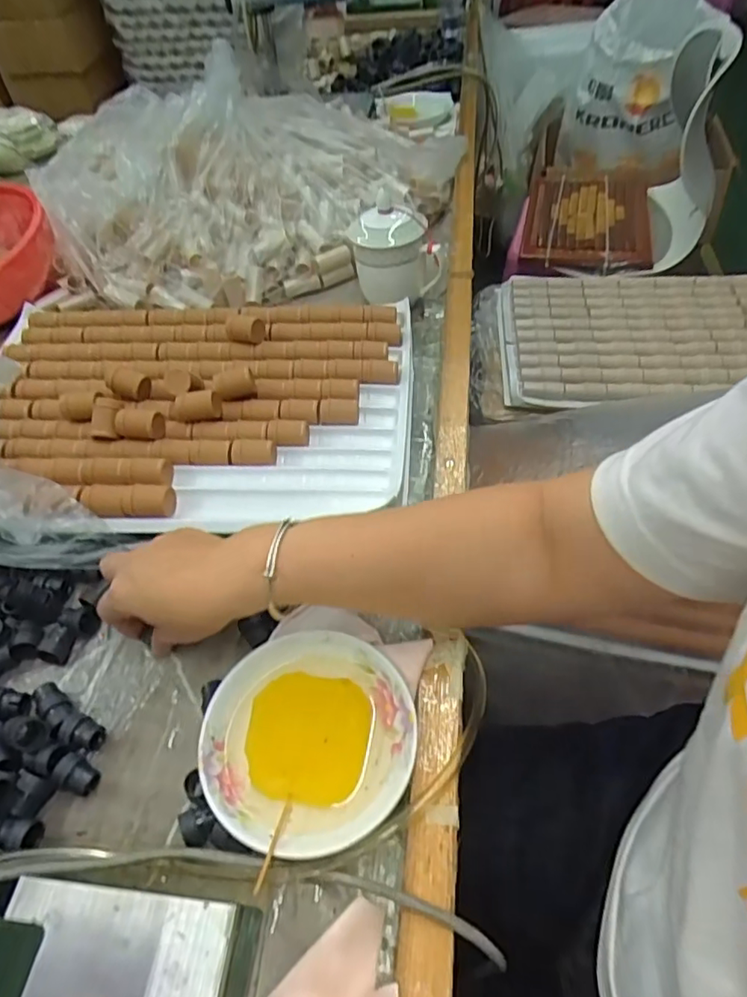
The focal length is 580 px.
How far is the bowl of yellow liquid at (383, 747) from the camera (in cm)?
37.1
